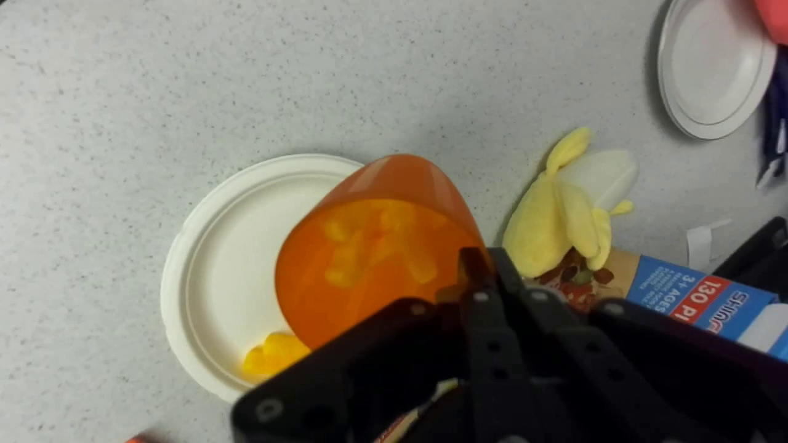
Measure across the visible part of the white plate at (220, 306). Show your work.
Real span ≈ 14.9 cm
Edge pixels: (191, 376), (288, 155)
Apparent span = sqrt((288 - 191)^2 + (376 - 155)^2) = 241 px
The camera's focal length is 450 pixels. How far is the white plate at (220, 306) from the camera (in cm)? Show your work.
Distance = focal length * real span / apparent span = 450 * 14.9 / 241 = 27.8 cm
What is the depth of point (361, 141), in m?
0.310
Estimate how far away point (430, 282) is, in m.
0.203
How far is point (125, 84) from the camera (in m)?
0.251
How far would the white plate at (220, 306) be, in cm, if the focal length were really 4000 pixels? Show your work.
Distance = focal length * real span / apparent span = 4000 * 14.9 / 241 = 247.3 cm
